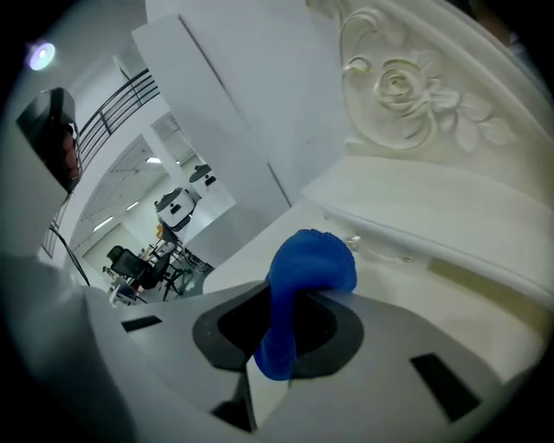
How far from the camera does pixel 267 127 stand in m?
0.431

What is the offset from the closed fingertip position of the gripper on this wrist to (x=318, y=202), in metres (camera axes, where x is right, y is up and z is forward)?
(0.059, 0.075, 0.061)

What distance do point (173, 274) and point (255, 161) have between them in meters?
2.465

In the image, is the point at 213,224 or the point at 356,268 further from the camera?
the point at 213,224

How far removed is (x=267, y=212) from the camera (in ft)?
2.431

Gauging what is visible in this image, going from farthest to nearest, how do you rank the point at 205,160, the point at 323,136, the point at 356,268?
the point at 205,160
the point at 323,136
the point at 356,268

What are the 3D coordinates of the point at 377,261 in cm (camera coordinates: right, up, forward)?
(13.3, -5.8, 14.6)

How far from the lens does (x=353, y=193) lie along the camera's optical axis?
0.478ft

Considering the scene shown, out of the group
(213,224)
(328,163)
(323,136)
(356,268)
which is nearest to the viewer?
(356,268)

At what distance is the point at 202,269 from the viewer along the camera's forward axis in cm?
154.5

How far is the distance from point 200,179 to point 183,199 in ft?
1.333

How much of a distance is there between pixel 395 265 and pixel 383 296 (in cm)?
4.1

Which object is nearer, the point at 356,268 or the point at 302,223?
the point at 356,268

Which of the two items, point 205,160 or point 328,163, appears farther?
point 205,160

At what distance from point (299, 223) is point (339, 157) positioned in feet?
0.605

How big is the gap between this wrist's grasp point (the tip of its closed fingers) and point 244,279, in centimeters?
16.9

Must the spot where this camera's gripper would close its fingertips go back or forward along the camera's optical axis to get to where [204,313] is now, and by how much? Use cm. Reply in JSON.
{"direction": "back", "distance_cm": 5.3}

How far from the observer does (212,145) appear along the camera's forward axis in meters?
0.498

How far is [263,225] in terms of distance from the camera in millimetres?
759

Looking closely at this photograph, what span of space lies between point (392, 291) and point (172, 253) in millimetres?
3085

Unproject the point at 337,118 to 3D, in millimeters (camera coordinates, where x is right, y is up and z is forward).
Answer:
(116, 198, 210)

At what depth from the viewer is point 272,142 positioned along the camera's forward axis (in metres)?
0.481

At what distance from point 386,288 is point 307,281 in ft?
0.417

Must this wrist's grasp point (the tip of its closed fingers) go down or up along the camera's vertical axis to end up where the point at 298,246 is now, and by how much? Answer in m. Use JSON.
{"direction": "up", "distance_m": 0.032}

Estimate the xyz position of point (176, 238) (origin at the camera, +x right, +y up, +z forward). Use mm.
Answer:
(-1656, -319, 1788)

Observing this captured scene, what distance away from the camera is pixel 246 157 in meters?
0.584

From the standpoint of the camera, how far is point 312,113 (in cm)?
24.6
